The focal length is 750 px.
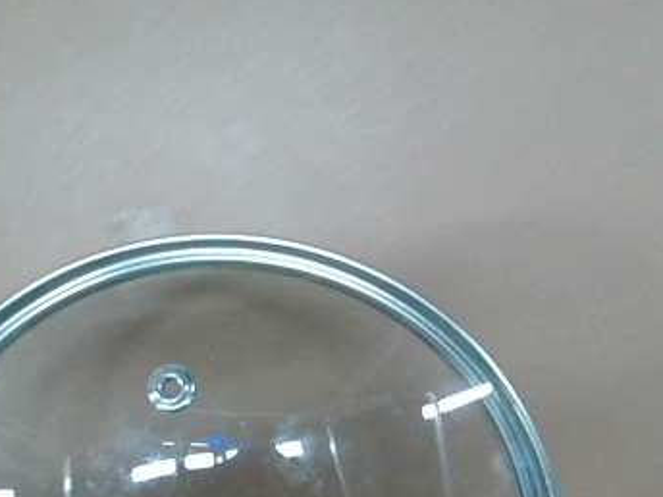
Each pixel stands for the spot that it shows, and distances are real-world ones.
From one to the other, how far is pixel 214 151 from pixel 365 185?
0.180 feet

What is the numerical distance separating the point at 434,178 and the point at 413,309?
93 millimetres

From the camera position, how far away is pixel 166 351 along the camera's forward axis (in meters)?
0.260

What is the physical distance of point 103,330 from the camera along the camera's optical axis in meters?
0.255

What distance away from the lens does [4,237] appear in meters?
0.258

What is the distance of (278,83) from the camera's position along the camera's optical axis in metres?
0.269

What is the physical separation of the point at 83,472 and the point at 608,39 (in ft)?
0.785

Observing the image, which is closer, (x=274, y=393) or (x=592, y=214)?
(x=274, y=393)

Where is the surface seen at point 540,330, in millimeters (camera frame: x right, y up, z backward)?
(77, -31, -284)

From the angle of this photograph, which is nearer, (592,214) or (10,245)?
(10,245)

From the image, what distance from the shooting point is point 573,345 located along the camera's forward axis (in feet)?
0.939

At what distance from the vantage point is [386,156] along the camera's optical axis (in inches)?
10.82

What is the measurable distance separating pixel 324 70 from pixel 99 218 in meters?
0.095

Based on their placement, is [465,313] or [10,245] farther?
[465,313]

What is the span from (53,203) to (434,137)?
0.451 ft

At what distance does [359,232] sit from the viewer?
0.274m

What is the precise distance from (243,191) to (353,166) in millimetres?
40

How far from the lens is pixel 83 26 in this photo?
0.853 feet

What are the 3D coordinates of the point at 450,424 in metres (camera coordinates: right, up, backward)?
(0.041, -0.062, -0.260)

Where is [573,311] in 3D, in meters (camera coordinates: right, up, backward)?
(0.089, -0.024, -0.286)

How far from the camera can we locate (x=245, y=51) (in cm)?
26.7
